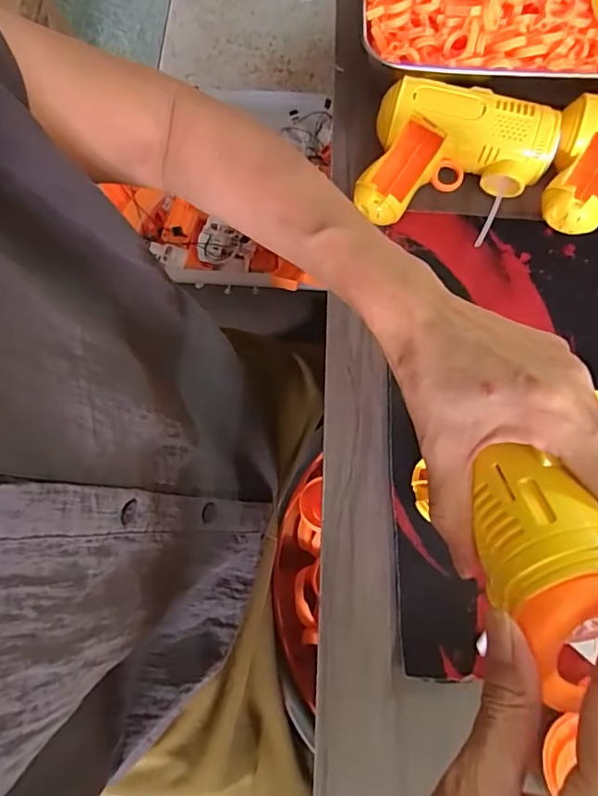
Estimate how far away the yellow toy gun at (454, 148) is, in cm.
40.5
